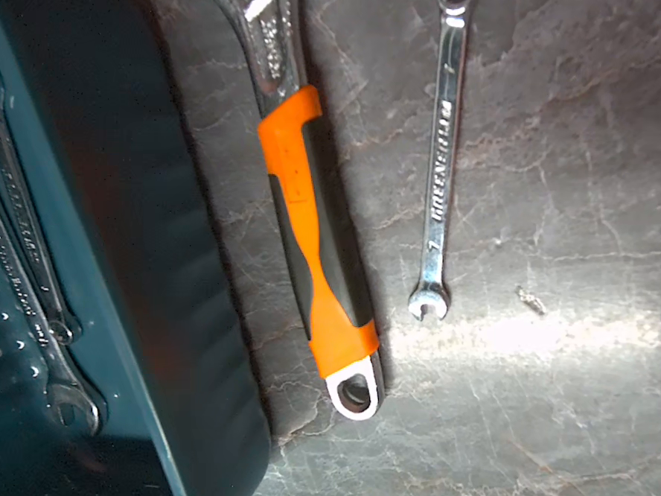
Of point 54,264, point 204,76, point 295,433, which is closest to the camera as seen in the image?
point 204,76

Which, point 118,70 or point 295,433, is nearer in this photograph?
point 118,70

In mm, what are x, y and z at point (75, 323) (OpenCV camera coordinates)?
(-121, 37, 279)

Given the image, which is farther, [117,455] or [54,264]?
[117,455]

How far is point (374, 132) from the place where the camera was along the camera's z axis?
0.592ft

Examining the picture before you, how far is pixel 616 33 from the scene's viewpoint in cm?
13.6

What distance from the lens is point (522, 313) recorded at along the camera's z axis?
17.2 centimetres

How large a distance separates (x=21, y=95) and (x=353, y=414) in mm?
144

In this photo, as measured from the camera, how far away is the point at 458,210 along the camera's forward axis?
17.3cm

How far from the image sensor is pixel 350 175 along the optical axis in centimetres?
18.9

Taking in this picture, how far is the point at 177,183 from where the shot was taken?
0.202 meters

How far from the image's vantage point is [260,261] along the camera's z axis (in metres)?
0.220

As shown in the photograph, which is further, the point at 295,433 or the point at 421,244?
the point at 295,433

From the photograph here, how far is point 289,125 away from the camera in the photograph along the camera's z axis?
17.9 cm

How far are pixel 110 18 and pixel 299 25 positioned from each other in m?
0.059

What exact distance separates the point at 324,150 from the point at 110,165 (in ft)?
0.209

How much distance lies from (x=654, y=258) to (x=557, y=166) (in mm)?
43

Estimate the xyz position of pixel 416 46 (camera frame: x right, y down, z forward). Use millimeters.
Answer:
(29, -59, 165)

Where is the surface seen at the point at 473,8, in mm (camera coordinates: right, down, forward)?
(44, -67, 153)

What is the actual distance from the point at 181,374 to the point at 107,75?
0.091 meters

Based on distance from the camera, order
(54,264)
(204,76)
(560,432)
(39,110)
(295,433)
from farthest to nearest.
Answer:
1. (54,264)
2. (295,433)
3. (204,76)
4. (560,432)
5. (39,110)

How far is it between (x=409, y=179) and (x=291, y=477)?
0.517ft

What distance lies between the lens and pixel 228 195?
0.218m
